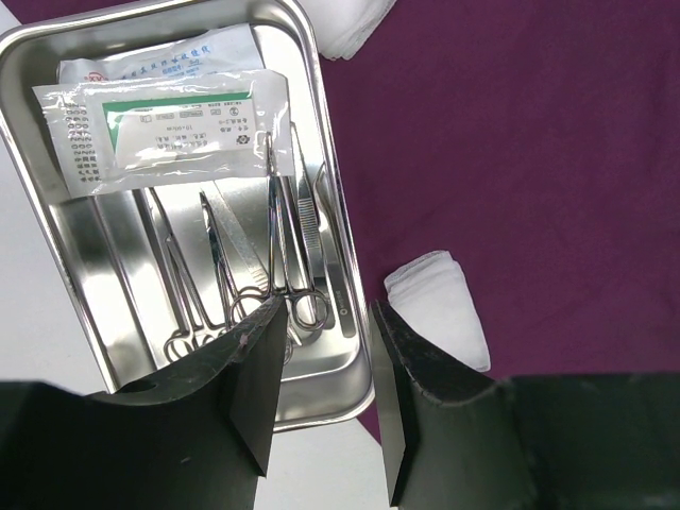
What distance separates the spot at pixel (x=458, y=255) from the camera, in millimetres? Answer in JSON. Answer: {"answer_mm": 271}
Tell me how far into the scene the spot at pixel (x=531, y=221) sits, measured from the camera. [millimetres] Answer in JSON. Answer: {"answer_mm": 266}
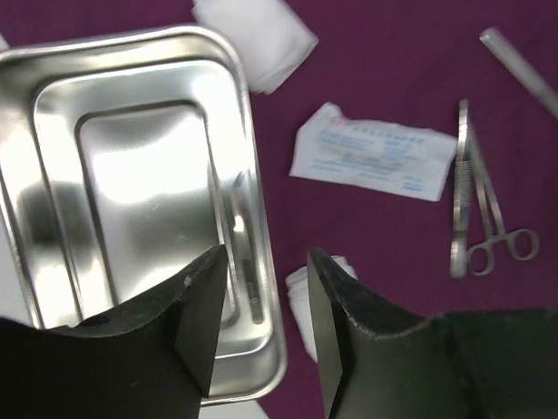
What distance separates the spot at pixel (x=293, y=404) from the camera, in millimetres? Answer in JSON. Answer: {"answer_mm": 287}
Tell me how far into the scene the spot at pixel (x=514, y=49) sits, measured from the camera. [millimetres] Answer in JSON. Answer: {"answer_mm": 253}
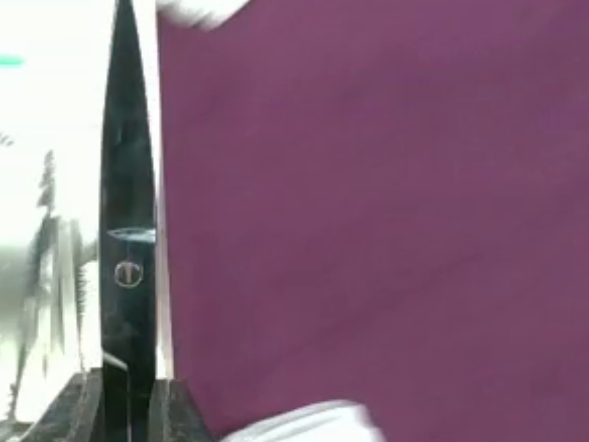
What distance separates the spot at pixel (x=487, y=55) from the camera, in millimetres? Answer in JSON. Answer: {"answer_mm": 258}
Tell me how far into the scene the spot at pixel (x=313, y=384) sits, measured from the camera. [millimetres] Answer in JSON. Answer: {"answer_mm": 262}
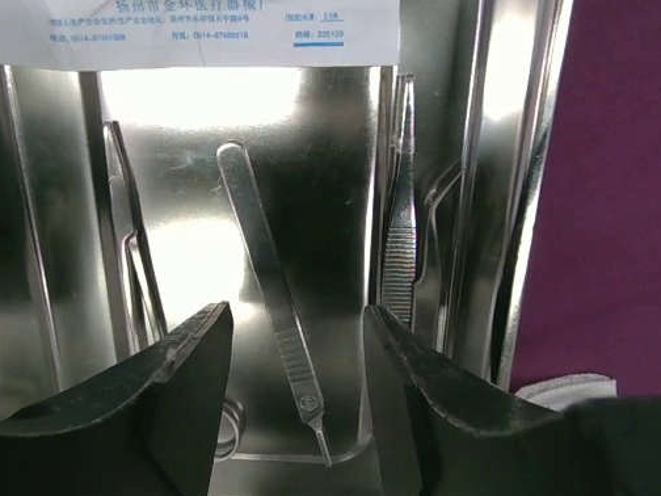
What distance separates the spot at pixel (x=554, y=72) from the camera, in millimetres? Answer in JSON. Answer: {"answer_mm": 110}
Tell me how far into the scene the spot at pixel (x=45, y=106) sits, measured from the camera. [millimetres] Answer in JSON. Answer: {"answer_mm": 158}
